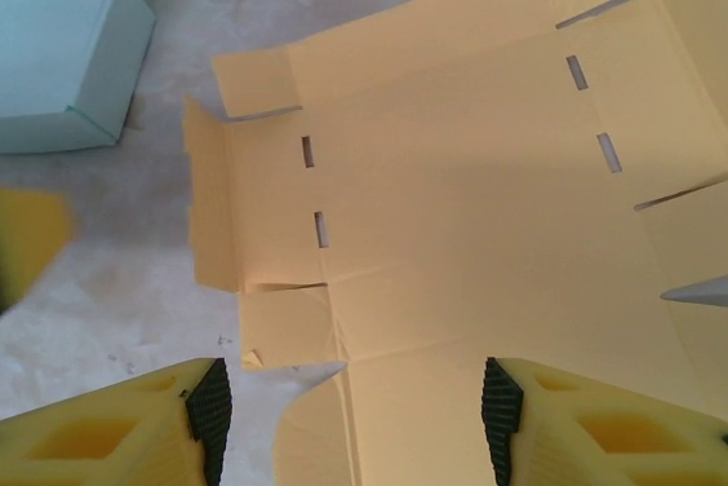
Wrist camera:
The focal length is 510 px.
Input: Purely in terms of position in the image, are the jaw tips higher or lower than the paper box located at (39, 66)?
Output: The jaw tips are lower in the image.
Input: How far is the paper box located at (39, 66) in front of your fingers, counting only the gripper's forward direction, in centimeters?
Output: 25cm ahead.
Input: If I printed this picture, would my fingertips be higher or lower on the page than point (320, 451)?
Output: In the picture, the fingertips appear higher than point (320, 451).
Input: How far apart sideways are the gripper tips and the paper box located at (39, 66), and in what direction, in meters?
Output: That's 0.20m to the left.
